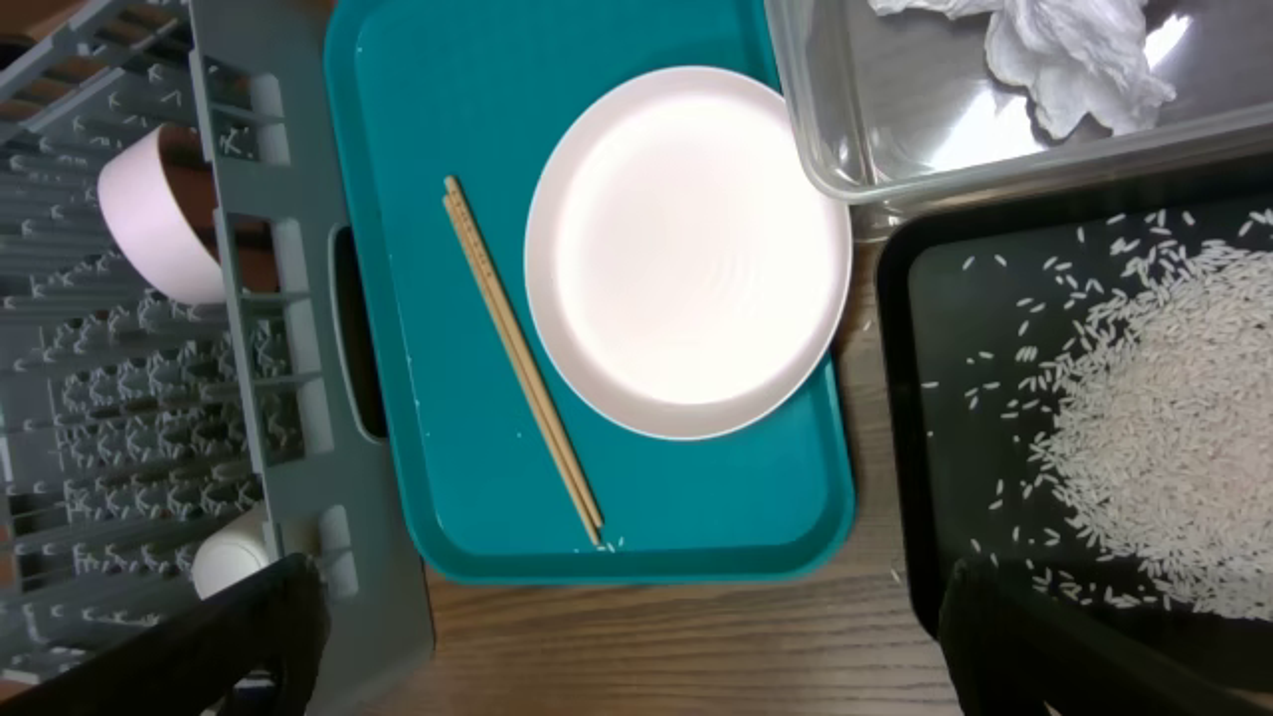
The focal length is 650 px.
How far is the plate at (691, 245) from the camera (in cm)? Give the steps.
Real size ≈ 18.9 cm
Edges: (593, 103), (771, 409)
Apparent size = sqrt((771 - 593)^2 + (409 - 103)^2) = 354 px
Distance = focal length * real size / apparent size = 650 * 18.9 / 354 = 34.7 cm
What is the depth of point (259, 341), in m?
0.390
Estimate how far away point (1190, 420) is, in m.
0.253
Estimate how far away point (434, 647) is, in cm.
46.6
